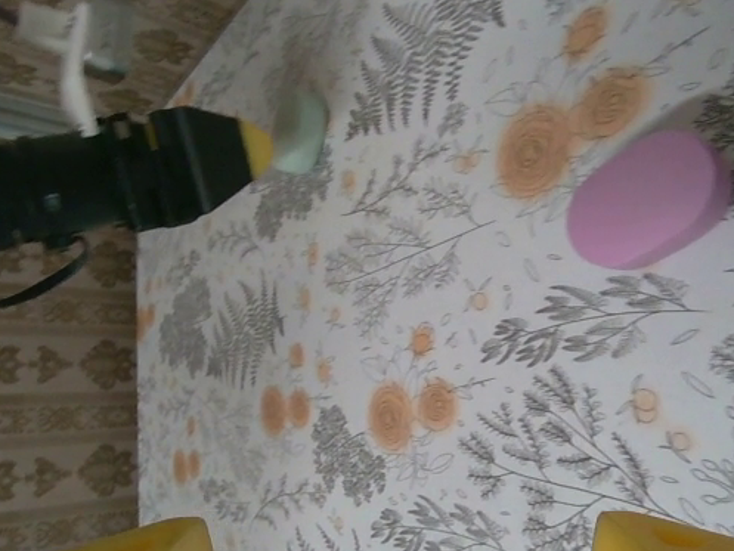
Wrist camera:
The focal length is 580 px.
With the mint-green case seen at (300, 132) as reference, answer right or left: where is the pink case seen at (650, 195) in the image?

right

Which is it for the pink case seen at (650, 195) to reach the mint-green case seen at (300, 132): farther from the camera, or closer to it?

farther

